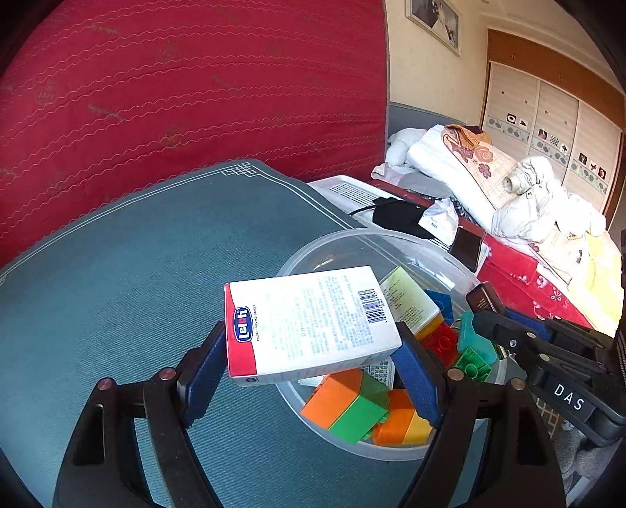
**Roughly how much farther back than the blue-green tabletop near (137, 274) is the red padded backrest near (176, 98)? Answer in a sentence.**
I'd say 0.166 m.

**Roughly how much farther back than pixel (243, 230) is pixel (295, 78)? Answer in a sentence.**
I'd say 0.262 m.

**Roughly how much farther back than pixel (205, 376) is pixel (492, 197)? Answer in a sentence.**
I'd say 0.741 m.

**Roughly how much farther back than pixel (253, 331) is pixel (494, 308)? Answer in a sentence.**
I'd say 0.037 m.

